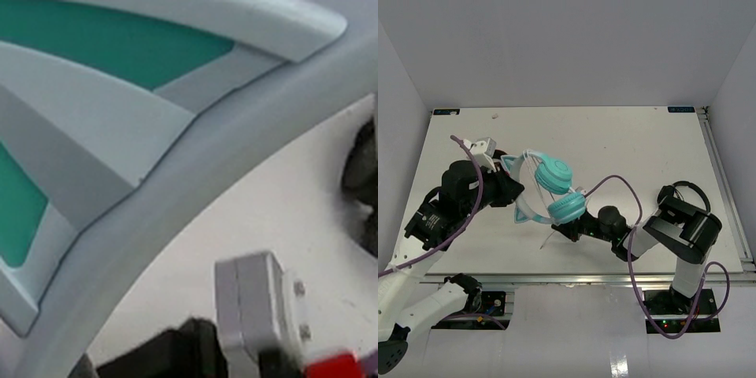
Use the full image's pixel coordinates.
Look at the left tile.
What's the distance from my viewpoint to the point at (x=25, y=16) in centimeters?
=> 8.0 cm.
Is the gap between the camera and the point at (x=215, y=256) smaller than 25 cm? Answer yes or no.
=> No.
Compute the norm of the vector from the point at (x=294, y=192) to the point at (x=25, y=16). I need it in centimeters.
=> 54.2 cm.
the depth at the point at (x=294, y=192) in centimeters?
=> 61.3 cm.
camera to the point at (x=41, y=330) distance pls
I need it in centimeters.
=> 9.4 cm.
